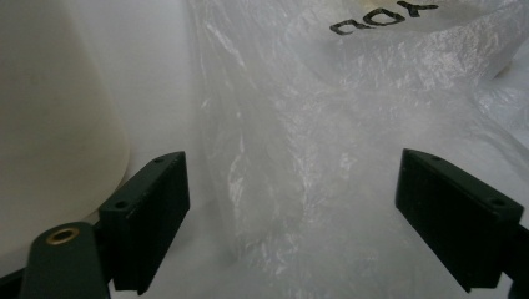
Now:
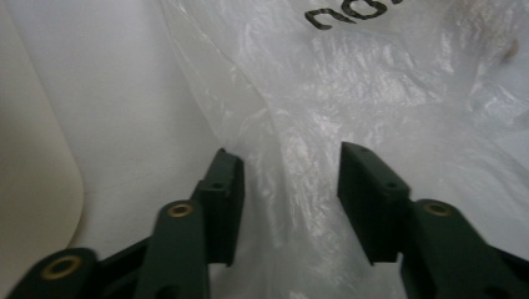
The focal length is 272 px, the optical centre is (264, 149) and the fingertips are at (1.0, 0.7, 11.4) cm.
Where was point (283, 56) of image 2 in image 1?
[309, 58]
